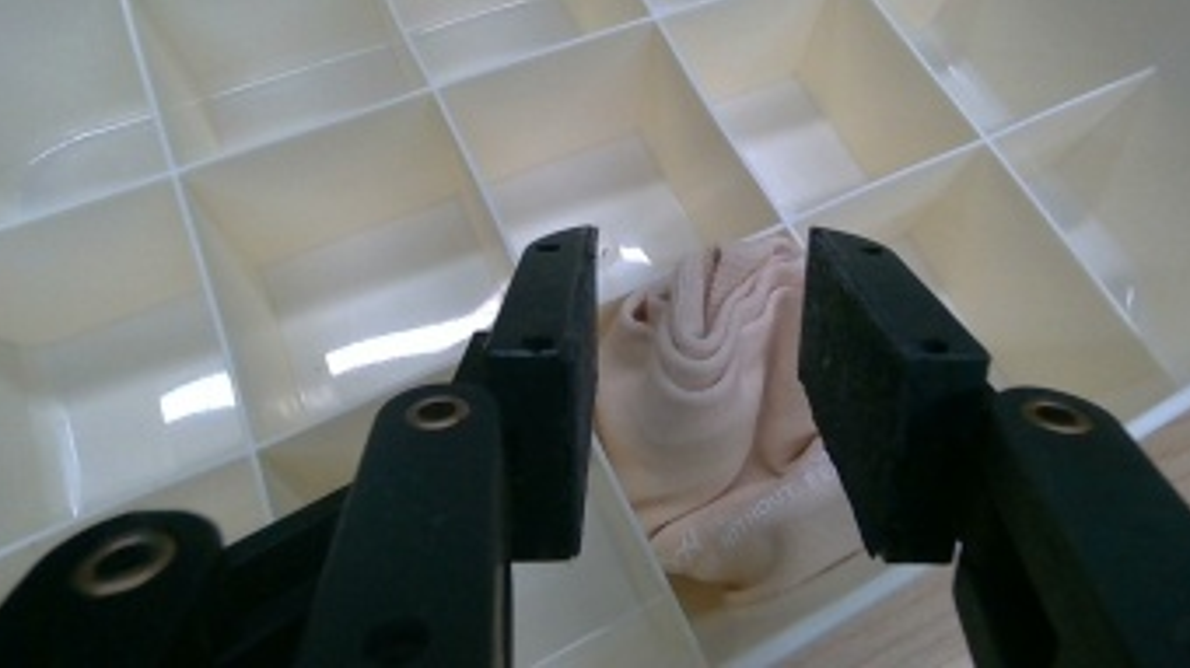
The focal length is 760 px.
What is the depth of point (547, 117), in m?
0.20
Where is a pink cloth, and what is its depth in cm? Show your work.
Position in the image: (726, 407)
Edge pixels: (684, 255), (750, 595)
Size in the image = √((750 - 684)² + (595 - 255)²) = 346 px
Real size ≈ 6.8 cm
Depth = focal length · real size / size in the image = 760 · 6.8 / 346 = 14.9 cm
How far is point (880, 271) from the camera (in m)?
0.09
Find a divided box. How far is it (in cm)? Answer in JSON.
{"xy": [292, 22], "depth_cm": 21.8}
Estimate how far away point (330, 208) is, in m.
0.20
